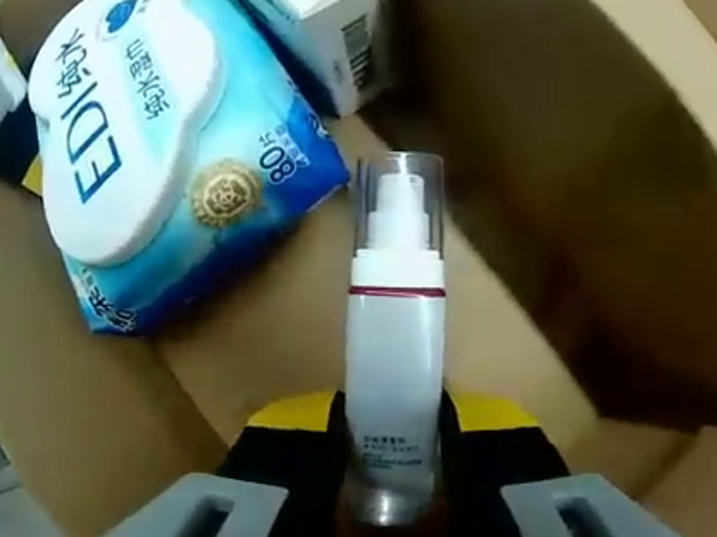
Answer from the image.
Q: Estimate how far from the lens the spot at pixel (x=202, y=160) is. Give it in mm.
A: Roughly 80 millimeters.
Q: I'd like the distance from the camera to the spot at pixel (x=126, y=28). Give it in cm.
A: Depth: 7.7 centimeters.
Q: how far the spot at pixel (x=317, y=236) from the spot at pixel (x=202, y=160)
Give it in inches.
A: I'd say 2.2 inches.
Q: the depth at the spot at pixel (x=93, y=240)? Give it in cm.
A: Somewhere near 7.6 centimeters.
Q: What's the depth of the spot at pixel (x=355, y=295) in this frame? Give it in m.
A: 0.105 meters.
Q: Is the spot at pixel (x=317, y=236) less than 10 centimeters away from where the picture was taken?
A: no
